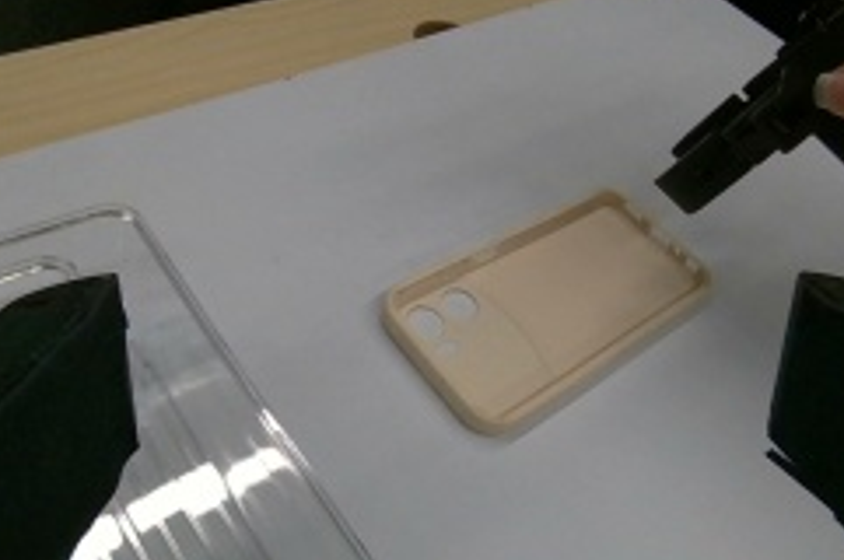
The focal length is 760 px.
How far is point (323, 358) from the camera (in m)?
0.318
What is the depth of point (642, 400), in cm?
34.4
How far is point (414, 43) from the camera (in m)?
0.473
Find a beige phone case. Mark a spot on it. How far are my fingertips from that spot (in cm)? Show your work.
Where the fingertips would meet: pixel (473, 325), depth ≈ 11.2 cm
Beige phone case: pixel (551, 309), depth ≈ 36.4 cm
Ahead = object depth - fingertip depth = 36.4 - 11.2 = 25.2 cm
Right of the fingertips ≈ 6.0 cm
Down from the fingertips ≈ -0.3 cm
Distance = sqrt(ahead^2 + right^2 + down^2) = sqrt(25.2^2 + 6.0^2 + (-0.3)^2) = 25.9 cm
